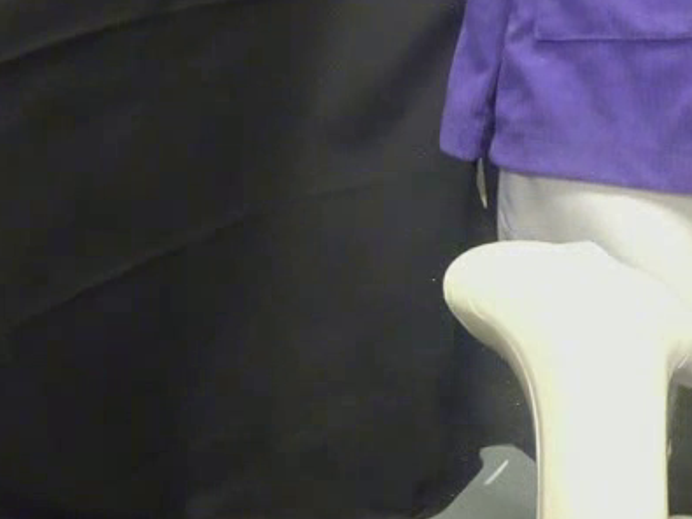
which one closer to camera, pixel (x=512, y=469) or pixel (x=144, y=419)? pixel (x=144, y=419)
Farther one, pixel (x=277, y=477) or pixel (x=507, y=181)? pixel (x=277, y=477)
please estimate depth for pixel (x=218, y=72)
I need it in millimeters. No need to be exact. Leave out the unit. 699
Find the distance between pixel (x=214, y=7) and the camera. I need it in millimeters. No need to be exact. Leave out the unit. 660
